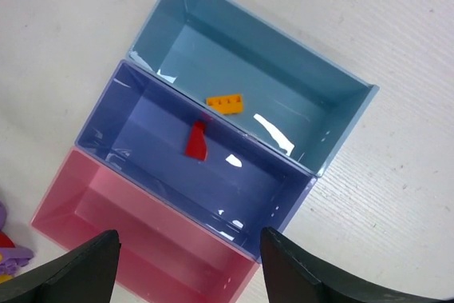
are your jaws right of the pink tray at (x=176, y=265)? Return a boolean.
True

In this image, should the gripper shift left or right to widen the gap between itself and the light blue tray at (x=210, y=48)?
Left.

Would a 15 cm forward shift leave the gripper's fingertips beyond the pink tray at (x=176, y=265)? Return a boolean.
True

